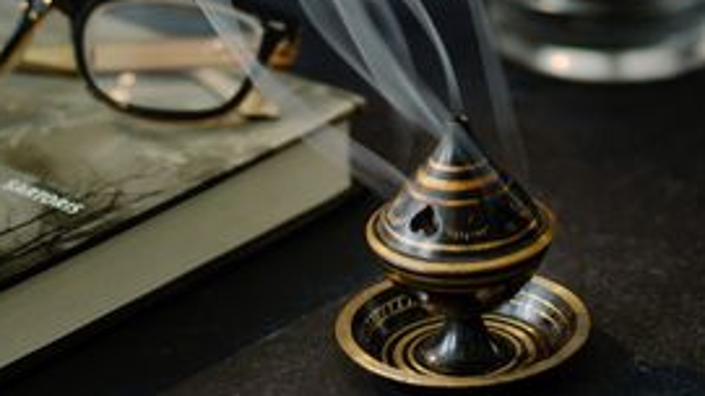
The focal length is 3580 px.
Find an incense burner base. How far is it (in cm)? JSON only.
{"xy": [417, 329], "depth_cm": 93.1}
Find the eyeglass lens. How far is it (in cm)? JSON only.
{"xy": [170, 53], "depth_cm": 104.2}
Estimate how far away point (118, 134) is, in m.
0.999
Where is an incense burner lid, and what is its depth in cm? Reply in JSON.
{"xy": [461, 222], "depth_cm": 89.0}
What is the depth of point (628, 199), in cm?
101.3
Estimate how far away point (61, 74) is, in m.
1.043
